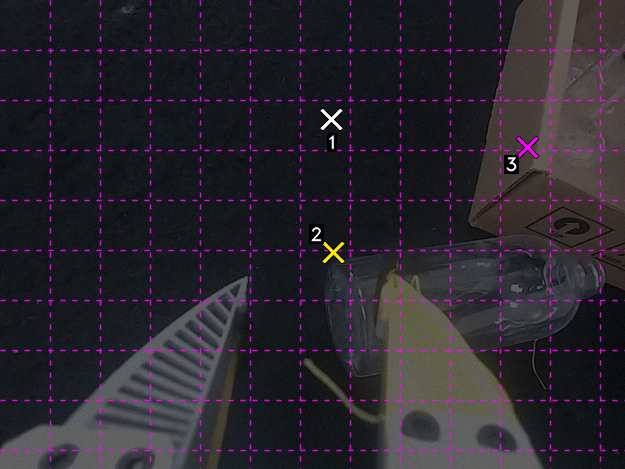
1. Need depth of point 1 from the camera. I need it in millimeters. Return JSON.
{"result_mm": 230}
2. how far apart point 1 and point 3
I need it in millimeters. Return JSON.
{"result_mm": 94}
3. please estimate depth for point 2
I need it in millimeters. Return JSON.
{"result_mm": 200}
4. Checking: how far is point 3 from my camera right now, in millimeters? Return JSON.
{"result_mm": 176}
